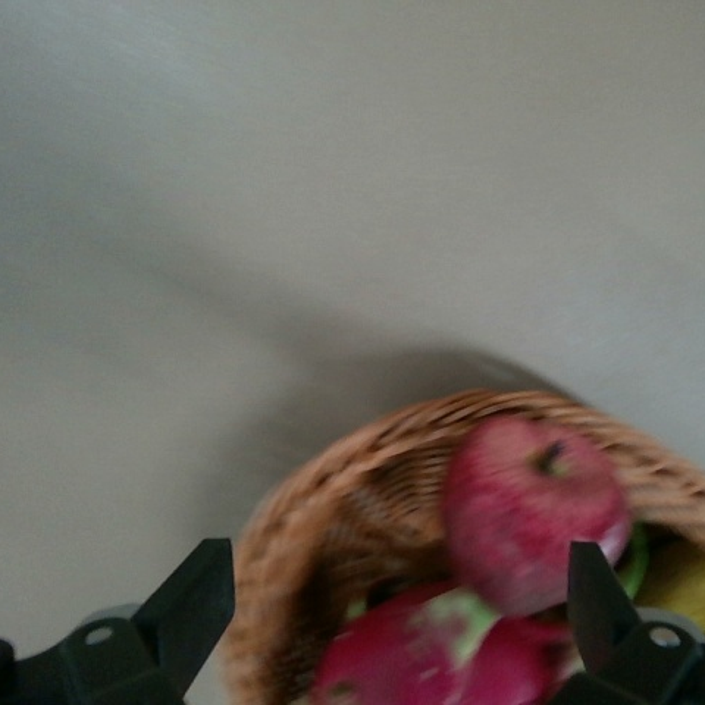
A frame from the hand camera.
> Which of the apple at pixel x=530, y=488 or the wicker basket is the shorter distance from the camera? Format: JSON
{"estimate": "apple"}
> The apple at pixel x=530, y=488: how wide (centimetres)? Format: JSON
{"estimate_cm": 7.7}
